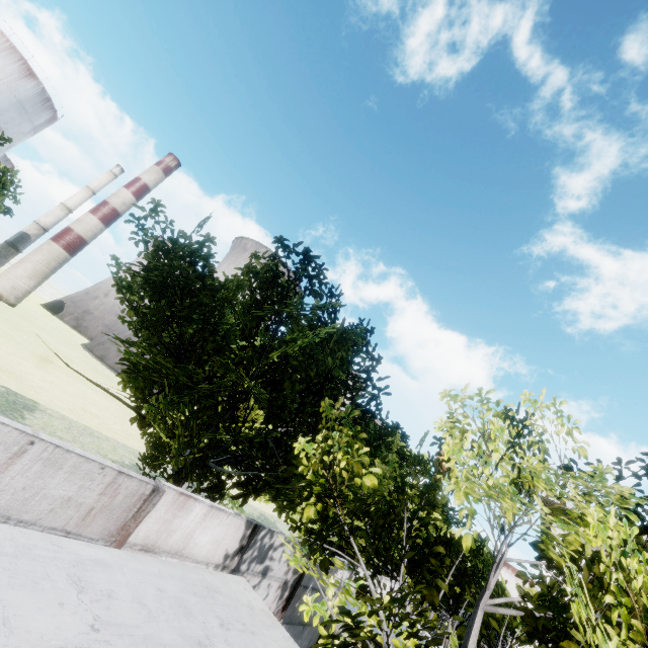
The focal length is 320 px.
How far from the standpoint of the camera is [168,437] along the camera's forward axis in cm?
742

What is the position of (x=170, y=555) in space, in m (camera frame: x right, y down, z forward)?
(-2.69, 4.05, 5.67)

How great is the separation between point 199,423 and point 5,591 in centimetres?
613

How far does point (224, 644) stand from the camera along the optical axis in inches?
121

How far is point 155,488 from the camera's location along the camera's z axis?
200 inches

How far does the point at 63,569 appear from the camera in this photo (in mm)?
2609

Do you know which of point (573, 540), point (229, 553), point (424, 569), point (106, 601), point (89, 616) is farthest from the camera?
point (229, 553)

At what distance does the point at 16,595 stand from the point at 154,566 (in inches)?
63.6

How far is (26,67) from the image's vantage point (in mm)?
59938

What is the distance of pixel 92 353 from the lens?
6359cm

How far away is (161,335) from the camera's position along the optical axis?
23.0 ft

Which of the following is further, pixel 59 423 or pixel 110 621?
pixel 59 423

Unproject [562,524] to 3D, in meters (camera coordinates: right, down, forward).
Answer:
(2.63, 2.22, 3.58)

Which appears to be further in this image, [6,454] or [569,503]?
[569,503]

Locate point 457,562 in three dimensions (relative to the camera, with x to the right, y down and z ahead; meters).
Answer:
(2.45, 4.38, 5.96)

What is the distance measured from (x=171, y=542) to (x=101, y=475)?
211cm

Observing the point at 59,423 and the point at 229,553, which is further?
the point at 59,423

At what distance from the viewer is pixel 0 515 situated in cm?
379

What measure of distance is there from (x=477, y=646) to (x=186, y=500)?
19.1 ft

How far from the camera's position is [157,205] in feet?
24.7

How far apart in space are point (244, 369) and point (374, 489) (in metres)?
5.18

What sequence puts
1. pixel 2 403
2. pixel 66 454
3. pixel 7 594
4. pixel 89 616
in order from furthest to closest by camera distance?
pixel 2 403, pixel 66 454, pixel 89 616, pixel 7 594

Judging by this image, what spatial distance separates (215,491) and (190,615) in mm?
3926
